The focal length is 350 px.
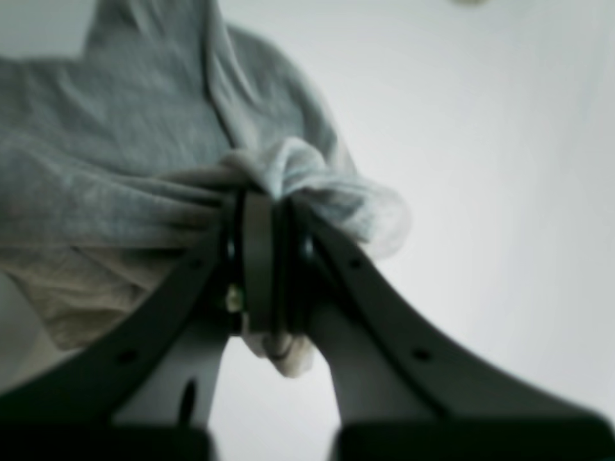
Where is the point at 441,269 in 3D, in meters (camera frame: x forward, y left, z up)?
(0.334, -0.121, -0.036)

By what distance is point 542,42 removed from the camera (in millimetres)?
419

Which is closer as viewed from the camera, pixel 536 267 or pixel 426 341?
pixel 426 341

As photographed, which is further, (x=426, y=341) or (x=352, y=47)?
(x=352, y=47)

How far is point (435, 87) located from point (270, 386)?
13.26 inches

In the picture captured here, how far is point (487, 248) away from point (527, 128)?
0.472ft

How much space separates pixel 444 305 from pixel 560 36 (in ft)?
1.142

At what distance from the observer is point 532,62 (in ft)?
1.346

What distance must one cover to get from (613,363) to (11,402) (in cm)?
45.0

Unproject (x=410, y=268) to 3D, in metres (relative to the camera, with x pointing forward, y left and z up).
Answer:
(0.330, -0.093, -0.035)

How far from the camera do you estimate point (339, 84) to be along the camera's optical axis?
36.7cm

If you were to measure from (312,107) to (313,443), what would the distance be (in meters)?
0.303

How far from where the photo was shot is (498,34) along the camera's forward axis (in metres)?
0.412

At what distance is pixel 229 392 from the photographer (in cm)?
27.8

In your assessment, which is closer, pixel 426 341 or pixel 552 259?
pixel 426 341

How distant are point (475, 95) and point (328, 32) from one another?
16.8 centimetres

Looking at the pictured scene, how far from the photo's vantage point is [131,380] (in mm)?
49

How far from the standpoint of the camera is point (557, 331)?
34.1 centimetres

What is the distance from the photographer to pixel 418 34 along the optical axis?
0.396 meters

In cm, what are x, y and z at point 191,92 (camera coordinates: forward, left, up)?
(34.4, 11.7, 13.9)

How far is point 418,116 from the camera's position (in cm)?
37.1
